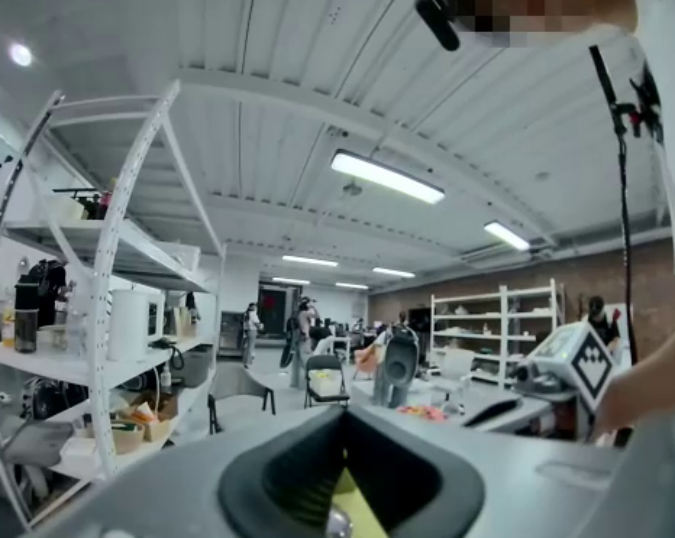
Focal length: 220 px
1. Which is closest to the camera between the point at 442,386 and the point at 277,318?
point at 442,386
2. How much distance separates the camera from the point at 332,182 in meters? Just the number.
2.8
3. Tell me the distance between the point at 277,318 and the point at 442,386. In meters, please. Just the number.
4.3
4. Of the two, the point at 184,295 and the point at 517,304, which is closest to the camera?
point at 184,295
